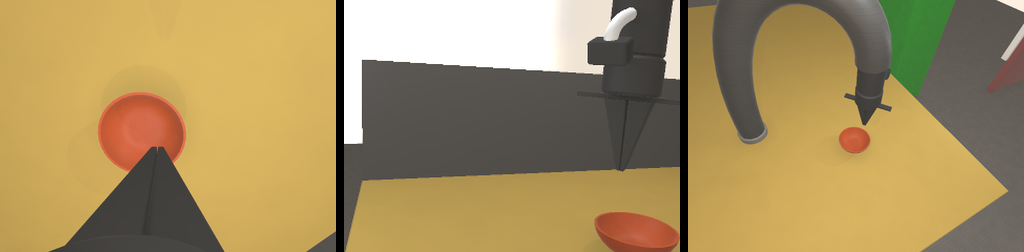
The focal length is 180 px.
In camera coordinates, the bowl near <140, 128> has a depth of 242 millimetres.
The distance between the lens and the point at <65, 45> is 214 millimetres.
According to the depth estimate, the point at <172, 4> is 201 millimetres from the camera.
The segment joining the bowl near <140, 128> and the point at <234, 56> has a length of 146 millimetres.
